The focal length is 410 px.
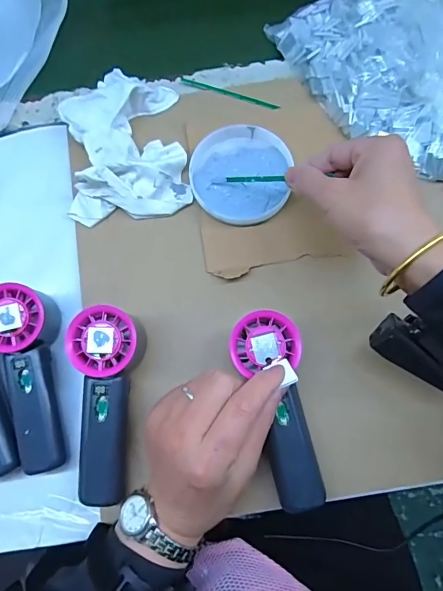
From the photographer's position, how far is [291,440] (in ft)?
1.08

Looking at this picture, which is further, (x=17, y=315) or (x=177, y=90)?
(x=177, y=90)

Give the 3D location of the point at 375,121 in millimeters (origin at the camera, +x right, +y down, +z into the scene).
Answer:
(152, -172, 409)

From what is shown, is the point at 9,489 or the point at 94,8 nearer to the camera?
the point at 9,489

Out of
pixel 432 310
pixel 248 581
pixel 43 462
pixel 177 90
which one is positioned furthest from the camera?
pixel 177 90

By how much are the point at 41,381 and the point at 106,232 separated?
15.2cm

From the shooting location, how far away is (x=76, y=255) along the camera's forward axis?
1.331 feet

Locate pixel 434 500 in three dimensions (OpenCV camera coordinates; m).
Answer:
(0.516, 0.497, 1.004)

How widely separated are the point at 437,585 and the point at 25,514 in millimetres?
1011

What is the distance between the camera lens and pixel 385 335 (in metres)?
0.32

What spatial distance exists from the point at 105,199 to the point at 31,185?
3.30 inches

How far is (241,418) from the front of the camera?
272mm

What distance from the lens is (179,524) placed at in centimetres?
29.7

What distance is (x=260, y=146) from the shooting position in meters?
0.42

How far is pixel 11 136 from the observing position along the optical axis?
1.445 feet

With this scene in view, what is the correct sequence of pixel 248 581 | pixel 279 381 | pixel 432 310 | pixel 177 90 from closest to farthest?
pixel 432 310, pixel 279 381, pixel 248 581, pixel 177 90

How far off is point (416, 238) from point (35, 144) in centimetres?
38.1

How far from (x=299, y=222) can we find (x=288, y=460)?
21.4 cm

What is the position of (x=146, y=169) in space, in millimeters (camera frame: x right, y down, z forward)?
(-73, -121, 399)

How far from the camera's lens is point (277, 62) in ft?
1.52

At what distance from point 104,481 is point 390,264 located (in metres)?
0.27

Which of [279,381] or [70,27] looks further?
[70,27]

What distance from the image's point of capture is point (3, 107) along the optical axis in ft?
1.48
